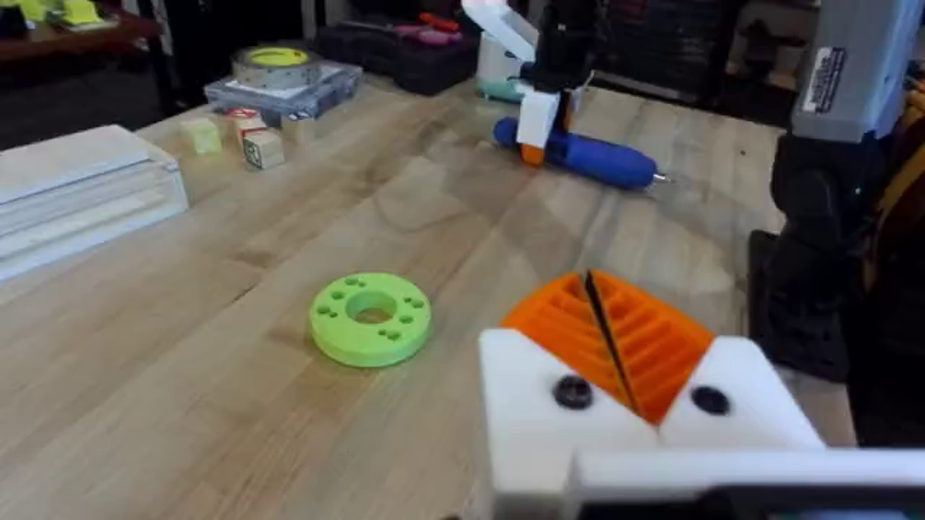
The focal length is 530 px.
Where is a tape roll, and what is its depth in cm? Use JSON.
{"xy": [278, 67], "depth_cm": 68.2}
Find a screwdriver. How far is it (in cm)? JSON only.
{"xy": [599, 159], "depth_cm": 61.0}
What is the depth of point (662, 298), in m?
0.465
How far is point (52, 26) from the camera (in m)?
1.279
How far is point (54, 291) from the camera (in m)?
0.402
